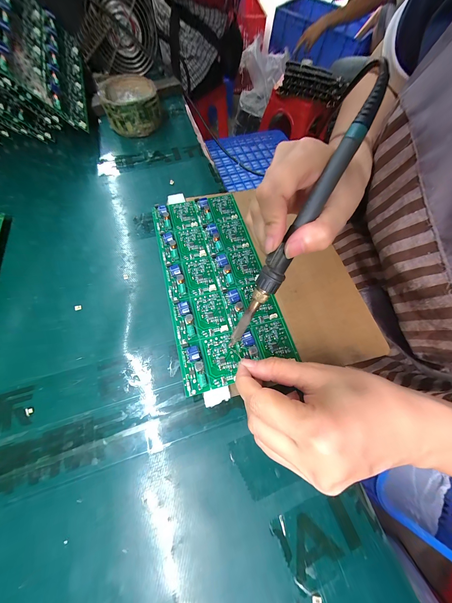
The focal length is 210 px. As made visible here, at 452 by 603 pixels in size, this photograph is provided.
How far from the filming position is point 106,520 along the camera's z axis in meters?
0.15

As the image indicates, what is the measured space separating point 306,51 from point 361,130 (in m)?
1.60

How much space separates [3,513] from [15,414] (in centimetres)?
6.6

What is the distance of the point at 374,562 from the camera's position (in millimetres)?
147

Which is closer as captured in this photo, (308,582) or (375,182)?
(308,582)

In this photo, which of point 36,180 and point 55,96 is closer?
point 55,96

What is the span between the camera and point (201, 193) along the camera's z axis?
29.9 cm

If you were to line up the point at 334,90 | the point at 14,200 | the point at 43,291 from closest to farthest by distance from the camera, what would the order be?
1. the point at 43,291
2. the point at 14,200
3. the point at 334,90

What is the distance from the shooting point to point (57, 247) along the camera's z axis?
0.832ft

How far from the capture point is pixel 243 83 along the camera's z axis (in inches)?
50.83

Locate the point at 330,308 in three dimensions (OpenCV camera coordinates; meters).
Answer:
(0.115, 0.008, 0.231)

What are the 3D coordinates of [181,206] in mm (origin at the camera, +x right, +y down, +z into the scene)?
(-57, -122, 271)

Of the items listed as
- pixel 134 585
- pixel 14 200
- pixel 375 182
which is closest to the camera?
pixel 134 585

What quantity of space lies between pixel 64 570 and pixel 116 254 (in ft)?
0.87

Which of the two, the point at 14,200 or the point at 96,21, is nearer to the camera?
the point at 14,200

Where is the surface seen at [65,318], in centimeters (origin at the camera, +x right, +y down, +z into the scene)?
(-16.7, 1.8, 21.8)

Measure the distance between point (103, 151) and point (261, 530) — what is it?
0.48 metres

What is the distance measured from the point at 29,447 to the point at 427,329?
0.33 metres

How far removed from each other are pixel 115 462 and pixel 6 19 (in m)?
0.50

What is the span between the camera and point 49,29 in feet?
0.98

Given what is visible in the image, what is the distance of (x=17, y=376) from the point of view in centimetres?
19.2

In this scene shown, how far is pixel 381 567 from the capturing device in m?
0.15

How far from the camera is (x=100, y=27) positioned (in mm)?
322
